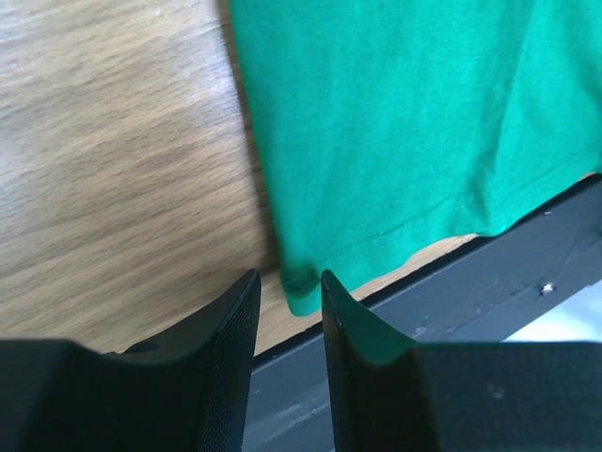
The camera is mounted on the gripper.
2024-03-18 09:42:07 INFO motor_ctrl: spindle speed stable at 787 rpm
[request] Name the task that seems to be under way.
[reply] Grasping a cloth by its corner
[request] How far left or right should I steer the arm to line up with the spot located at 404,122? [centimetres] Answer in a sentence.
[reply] The left/right displacement of the spot located at 404,122 relative to the tool tip is 4.5 cm right.
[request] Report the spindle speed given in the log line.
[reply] The spindle speed is 787 rpm.
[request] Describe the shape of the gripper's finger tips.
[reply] Narrow and tapering
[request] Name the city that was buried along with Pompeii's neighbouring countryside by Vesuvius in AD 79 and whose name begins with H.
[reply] The city was Herculaneum.
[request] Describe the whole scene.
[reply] A green piece of fabric with a stitched hem lies on a brown wood-grain surface. Two black gripper fingers reach in from the bottom of the view, close to a corner of the fabric. A dark edge or rail runs diagonally across the lower right.
